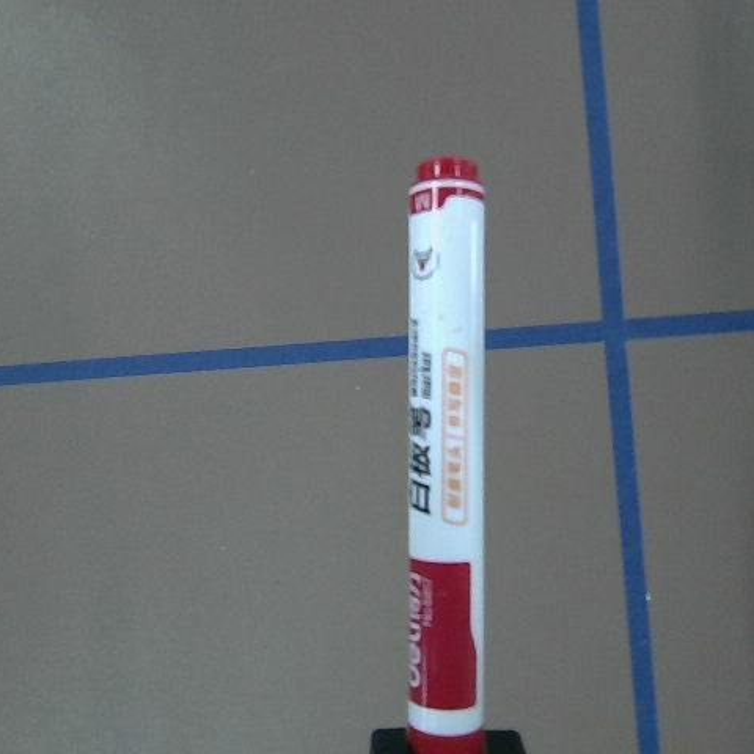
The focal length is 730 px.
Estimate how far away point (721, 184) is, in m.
0.336
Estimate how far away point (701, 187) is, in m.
0.337
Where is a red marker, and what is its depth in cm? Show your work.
Pixel: (446, 195)
Endpoints: (409, 455), (483, 455)
Size in pixels = 483 − 409 = 74 px
Actual size ≈ 1.3 cm
Distance = focal length × actual size / size in pixels = 730 × 1.3 / 74 = 12.8 cm
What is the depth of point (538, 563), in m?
0.349
